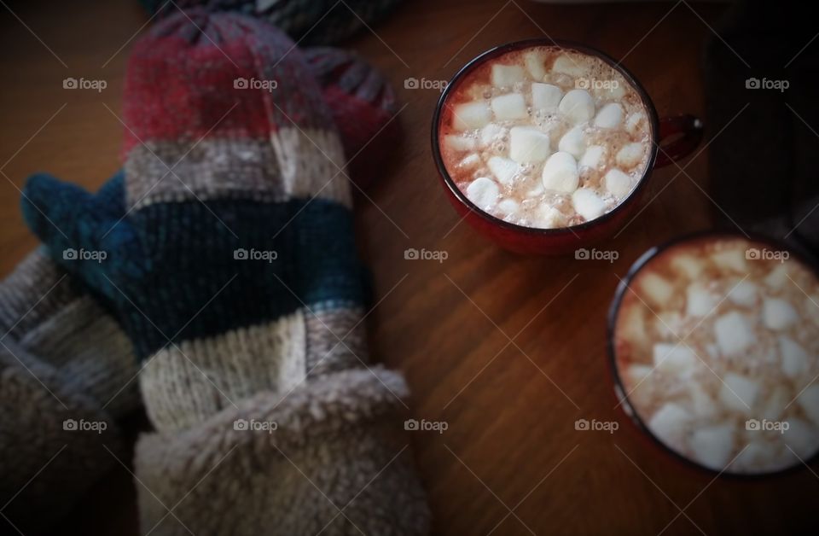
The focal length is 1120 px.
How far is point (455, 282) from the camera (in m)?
0.531
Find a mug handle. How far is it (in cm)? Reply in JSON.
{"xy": [682, 142], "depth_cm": 49.8}
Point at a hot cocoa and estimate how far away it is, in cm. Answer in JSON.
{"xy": [544, 136], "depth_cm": 49.5}
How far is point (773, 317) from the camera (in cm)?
46.2
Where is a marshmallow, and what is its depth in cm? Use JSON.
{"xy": [713, 445], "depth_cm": 44.8}
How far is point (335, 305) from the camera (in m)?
0.510
